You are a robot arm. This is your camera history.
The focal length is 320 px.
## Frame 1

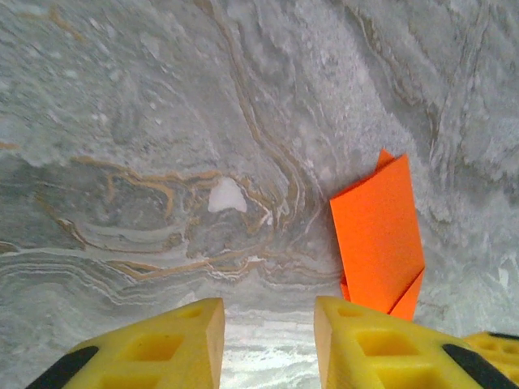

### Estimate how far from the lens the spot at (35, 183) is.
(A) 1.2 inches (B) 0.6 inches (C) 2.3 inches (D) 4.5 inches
(D)

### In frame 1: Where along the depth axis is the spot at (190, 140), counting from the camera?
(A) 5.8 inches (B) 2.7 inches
(A)

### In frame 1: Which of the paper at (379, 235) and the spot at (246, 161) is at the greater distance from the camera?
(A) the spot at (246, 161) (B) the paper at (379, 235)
(B)

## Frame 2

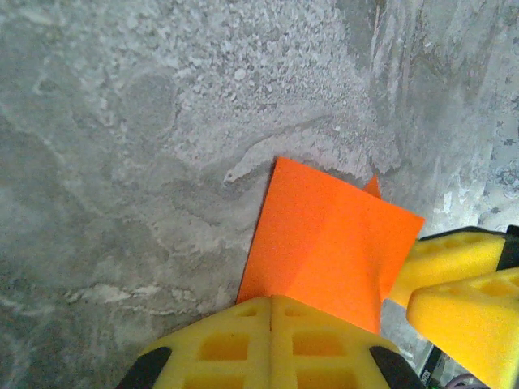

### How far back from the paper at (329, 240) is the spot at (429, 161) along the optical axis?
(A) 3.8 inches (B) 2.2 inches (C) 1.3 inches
(A)

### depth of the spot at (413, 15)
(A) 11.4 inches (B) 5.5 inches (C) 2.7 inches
(B)

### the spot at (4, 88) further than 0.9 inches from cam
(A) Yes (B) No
(A)

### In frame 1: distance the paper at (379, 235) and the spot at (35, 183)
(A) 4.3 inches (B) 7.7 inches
(B)

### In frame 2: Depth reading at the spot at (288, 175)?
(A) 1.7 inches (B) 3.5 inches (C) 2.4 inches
(B)

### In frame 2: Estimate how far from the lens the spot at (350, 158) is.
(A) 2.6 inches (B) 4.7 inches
(B)

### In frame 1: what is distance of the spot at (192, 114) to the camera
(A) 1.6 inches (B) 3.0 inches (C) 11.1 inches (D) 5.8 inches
(D)

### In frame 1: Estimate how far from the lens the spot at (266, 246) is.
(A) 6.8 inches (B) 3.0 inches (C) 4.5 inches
(A)

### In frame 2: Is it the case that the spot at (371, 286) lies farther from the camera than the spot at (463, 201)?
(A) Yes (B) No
(B)

